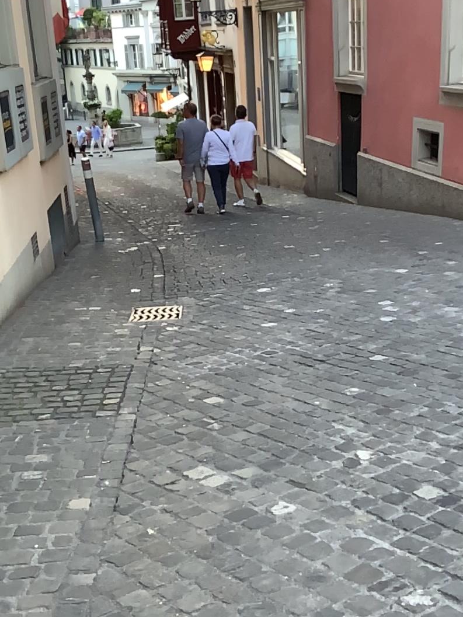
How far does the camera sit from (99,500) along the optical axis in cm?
341

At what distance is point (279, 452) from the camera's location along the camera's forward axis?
376 cm

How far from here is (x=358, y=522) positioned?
10.0 ft

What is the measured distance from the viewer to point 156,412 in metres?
4.36

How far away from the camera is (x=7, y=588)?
278 centimetres

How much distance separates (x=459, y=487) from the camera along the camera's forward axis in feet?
10.7

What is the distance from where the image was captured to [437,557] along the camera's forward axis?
2.77 metres

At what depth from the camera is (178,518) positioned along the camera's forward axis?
10.6 feet
